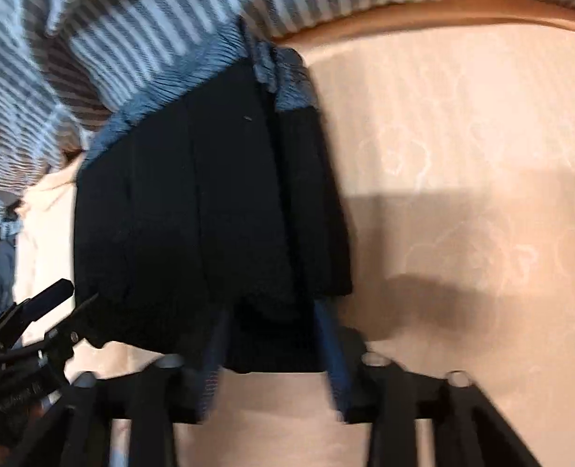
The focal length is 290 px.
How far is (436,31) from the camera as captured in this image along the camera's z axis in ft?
0.498

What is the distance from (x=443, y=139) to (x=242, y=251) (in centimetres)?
13.5

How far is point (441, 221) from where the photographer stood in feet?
0.493

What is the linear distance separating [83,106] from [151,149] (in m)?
0.154

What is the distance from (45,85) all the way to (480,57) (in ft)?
1.190

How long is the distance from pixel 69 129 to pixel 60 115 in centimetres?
2.4

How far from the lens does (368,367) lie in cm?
7.5

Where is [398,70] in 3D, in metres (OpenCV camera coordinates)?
(0.077, -0.110, 0.165)

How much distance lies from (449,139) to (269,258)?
12.8 centimetres

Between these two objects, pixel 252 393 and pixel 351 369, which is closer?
pixel 351 369

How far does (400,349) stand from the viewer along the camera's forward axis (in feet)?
0.502

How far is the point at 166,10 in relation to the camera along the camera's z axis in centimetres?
14.4

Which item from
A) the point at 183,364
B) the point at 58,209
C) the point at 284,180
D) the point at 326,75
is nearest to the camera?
the point at 183,364

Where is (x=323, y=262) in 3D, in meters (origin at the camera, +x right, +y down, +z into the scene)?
(0.017, 0.014, 0.141)

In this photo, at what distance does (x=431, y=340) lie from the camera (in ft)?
0.477

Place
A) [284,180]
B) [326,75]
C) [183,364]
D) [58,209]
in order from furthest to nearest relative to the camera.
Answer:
[58,209] > [326,75] > [284,180] > [183,364]

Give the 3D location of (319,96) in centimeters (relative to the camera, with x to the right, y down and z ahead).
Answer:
(2.3, -9.7, 18.9)

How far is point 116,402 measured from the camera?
0.205 feet

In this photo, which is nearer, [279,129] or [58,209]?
[279,129]

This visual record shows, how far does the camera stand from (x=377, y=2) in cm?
13.8

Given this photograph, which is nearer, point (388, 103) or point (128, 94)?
point (388, 103)

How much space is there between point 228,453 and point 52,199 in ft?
1.501

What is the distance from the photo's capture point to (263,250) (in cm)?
13.9
